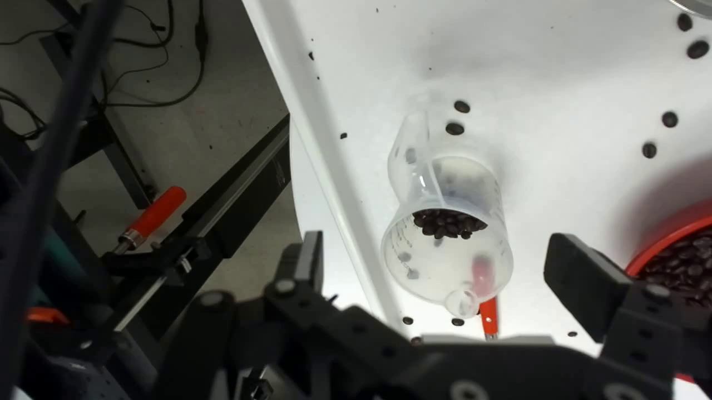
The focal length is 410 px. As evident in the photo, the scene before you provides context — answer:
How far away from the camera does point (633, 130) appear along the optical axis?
0.276 m

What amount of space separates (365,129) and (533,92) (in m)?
0.125

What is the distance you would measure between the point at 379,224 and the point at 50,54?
132.1 centimetres

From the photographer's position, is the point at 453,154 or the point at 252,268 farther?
the point at 252,268

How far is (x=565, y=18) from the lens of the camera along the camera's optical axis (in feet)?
0.823

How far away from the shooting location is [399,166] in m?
0.333

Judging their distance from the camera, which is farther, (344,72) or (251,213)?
(251,213)

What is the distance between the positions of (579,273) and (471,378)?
0.083 metres

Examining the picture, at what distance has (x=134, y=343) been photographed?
362mm

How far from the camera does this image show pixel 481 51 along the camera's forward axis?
27.3cm

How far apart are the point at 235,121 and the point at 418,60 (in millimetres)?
1087

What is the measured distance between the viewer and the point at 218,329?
95 mm

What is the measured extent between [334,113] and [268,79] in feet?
3.027

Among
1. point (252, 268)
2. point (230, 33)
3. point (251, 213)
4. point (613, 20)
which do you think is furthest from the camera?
point (252, 268)

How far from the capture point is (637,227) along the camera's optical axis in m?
0.312

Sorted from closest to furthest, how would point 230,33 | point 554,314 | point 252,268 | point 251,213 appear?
point 554,314, point 251,213, point 230,33, point 252,268

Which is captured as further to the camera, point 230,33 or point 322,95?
point 230,33

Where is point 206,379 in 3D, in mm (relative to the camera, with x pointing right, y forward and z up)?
(-29, 80, -35)

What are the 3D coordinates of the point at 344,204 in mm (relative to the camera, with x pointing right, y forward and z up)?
(-10, 360, -3)

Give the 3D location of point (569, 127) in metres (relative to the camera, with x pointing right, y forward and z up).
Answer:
(0.149, 0.285, 0.051)

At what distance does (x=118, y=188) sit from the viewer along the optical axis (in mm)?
1496

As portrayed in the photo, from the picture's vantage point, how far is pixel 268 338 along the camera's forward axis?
112mm

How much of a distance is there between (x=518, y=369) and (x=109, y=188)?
5.600ft
